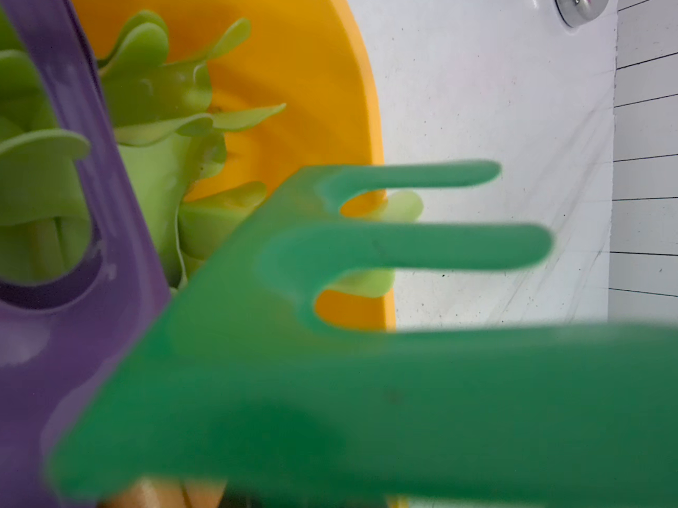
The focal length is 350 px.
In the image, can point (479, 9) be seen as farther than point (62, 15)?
Yes

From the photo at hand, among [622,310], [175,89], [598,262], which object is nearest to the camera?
[175,89]

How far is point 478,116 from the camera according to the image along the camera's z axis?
29.2 cm

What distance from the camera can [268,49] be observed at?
0.107 meters

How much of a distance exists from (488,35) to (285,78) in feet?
0.813

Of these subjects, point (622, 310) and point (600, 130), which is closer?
point (600, 130)

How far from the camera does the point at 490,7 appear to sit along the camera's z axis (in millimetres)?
293

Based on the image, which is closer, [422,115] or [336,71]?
[336,71]

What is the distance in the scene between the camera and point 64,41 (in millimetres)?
65

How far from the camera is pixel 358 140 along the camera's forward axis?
11.3cm

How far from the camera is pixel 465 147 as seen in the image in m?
0.281

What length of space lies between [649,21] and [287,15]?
2.349 feet

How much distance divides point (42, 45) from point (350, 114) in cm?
7.9

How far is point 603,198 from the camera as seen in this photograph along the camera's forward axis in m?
0.581

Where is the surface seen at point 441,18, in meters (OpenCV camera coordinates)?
(0.067, -0.148, 0.245)

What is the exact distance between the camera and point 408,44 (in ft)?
0.729

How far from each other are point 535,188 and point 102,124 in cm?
40.0

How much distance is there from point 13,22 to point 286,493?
0.100 meters

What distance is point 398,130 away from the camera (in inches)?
8.75

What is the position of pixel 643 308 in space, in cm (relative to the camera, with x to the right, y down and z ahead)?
(48.6, 8.3, 64.0)

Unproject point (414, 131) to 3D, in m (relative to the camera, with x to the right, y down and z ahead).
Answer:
(0.047, -0.074, 0.233)

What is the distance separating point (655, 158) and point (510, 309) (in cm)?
43.5

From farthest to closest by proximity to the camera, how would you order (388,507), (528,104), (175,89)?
1. (528,104)
2. (175,89)
3. (388,507)
